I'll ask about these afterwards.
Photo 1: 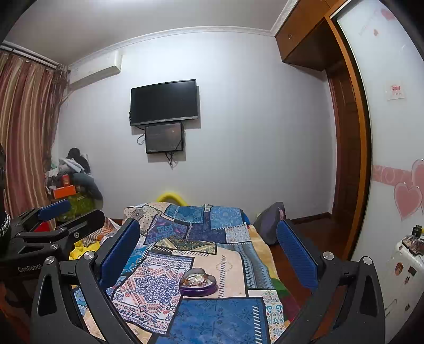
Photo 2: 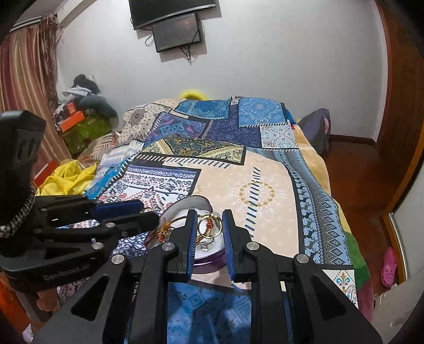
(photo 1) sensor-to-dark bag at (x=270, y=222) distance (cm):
149
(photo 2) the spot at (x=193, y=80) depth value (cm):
125
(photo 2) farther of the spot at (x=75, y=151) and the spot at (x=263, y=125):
spot at (x=75, y=151)
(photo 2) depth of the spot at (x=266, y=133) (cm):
55
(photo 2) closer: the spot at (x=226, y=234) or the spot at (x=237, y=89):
spot at (x=226, y=234)
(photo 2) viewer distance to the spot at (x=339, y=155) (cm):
116
